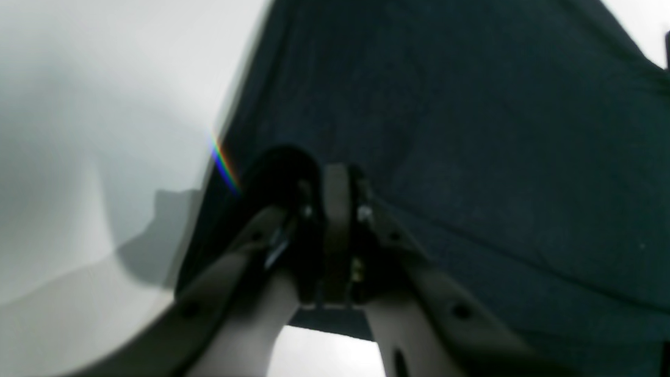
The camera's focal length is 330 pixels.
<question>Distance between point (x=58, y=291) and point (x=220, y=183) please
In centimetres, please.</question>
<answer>8 cm</answer>
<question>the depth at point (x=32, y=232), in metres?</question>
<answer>0.13 m</answer>
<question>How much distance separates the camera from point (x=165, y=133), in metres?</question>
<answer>0.16 m</answer>
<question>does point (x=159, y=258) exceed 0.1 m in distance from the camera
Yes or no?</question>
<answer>Yes</answer>
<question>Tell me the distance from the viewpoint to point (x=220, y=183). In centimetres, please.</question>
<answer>16 cm</answer>
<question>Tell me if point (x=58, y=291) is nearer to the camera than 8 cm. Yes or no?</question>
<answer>No</answer>
